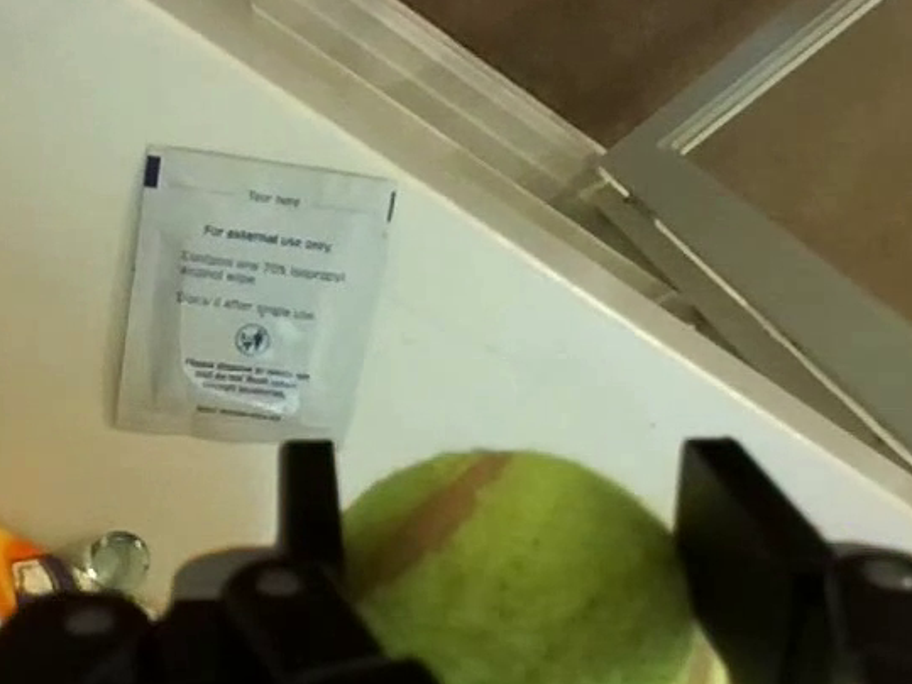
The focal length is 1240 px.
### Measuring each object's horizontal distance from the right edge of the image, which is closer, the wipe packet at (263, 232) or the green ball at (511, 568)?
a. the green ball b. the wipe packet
a

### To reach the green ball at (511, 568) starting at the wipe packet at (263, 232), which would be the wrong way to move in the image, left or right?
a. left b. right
a

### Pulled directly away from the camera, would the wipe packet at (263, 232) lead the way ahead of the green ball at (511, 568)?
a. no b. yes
b

